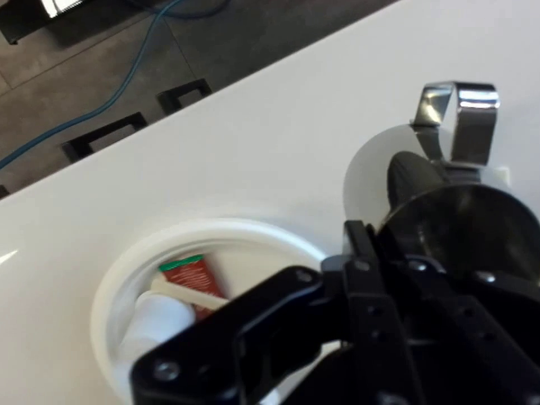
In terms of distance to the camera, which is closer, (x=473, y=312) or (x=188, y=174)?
(x=473, y=312)

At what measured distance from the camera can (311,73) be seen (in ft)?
0.969

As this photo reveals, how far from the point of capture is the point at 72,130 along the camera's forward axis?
48.33 inches

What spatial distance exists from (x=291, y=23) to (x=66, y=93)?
2.158 feet

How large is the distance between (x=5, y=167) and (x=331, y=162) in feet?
4.158

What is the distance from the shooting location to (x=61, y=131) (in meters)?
1.230

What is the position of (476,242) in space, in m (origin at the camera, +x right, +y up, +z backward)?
(0.080, -0.015, -0.155)

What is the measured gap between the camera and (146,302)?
0.338m

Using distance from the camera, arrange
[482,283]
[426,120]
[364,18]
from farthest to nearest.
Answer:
[364,18] → [426,120] → [482,283]

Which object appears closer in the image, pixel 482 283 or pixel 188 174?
pixel 482 283

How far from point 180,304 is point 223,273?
0.142ft

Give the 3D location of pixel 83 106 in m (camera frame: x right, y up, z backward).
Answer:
(-0.530, 0.273, -1.205)

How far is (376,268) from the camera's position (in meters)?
0.125

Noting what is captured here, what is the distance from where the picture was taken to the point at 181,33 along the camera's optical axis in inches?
44.42

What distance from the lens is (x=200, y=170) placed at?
32.0 centimetres

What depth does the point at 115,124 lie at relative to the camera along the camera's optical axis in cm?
52.5

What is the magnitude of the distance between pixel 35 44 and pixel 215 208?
1101 mm

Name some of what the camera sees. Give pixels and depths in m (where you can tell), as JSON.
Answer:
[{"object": "handle", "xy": [474, 126]}, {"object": "counter", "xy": [264, 157], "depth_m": 0.316}]
